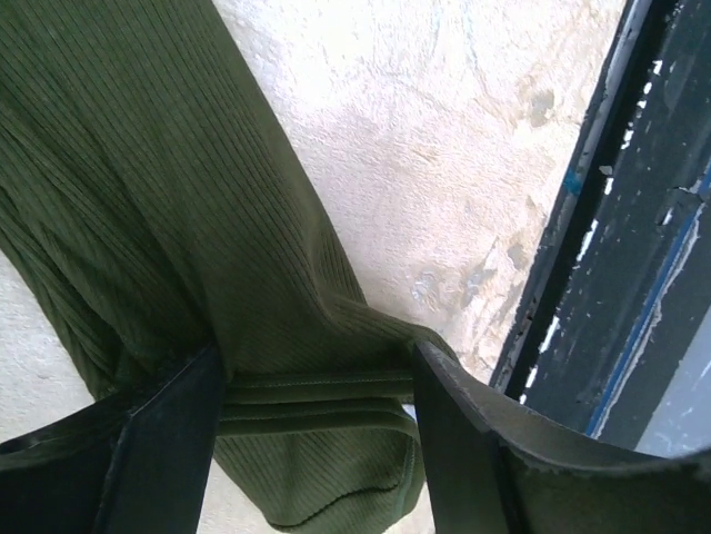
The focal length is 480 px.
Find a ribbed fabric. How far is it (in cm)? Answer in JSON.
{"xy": [79, 114], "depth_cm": 10.7}
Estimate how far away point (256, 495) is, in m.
0.165
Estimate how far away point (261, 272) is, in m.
0.128
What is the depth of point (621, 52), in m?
0.176
